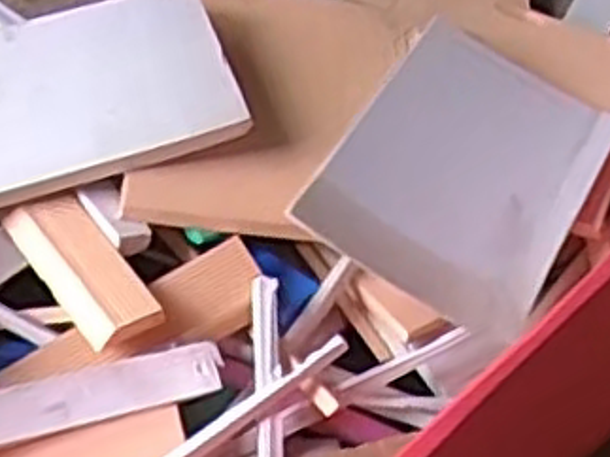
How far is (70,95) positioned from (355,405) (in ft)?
0.856

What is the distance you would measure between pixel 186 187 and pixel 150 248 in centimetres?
4.5

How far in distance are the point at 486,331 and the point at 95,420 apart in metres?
0.230

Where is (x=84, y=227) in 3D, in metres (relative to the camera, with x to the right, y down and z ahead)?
(-0.132, -0.001, 0.668)

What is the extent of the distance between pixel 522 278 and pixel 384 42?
20.7 centimetres

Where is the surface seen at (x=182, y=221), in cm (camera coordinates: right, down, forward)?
(-7.4, -0.4, 67.3)

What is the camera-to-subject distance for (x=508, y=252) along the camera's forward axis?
0.695 metres

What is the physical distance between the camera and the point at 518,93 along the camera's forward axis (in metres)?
0.789

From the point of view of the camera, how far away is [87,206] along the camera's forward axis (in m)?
0.679

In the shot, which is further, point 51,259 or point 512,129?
point 512,129

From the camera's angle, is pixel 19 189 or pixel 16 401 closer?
pixel 16 401

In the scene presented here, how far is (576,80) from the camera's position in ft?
2.774

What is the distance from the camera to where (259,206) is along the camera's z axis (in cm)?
66.4

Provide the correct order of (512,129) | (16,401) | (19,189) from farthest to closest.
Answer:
1. (512,129)
2. (19,189)
3. (16,401)

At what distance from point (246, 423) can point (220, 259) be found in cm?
10.6

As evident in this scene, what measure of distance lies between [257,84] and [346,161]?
8.8 centimetres

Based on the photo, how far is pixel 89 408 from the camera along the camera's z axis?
2.031 ft

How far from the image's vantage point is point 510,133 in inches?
30.02

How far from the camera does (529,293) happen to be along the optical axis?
0.676m

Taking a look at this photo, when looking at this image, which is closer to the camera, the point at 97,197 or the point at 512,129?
the point at 97,197

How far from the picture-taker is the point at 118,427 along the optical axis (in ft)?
2.030

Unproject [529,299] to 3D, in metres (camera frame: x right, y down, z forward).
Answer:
(0.133, 0.042, 0.673)

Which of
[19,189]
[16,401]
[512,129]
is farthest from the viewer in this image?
[512,129]
